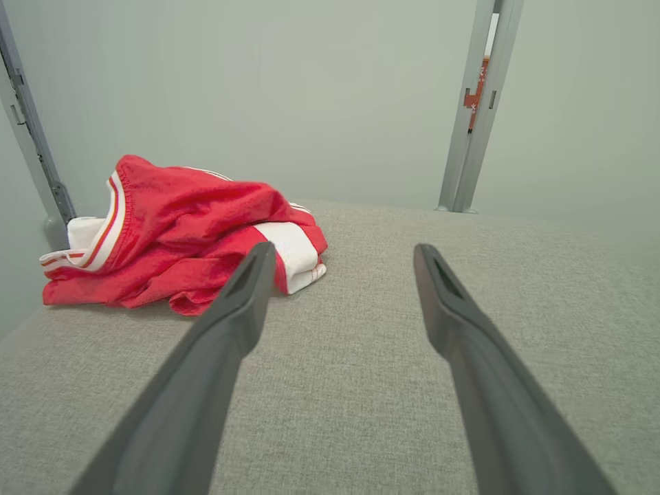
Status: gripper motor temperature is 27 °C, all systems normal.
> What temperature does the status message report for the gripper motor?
27 °C
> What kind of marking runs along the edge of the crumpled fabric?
red and white stripes
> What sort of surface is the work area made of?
It is a flat, grey, fabric-like surface with pale panels around it.
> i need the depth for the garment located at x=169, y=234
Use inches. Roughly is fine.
11 inches
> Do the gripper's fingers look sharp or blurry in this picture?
blurry
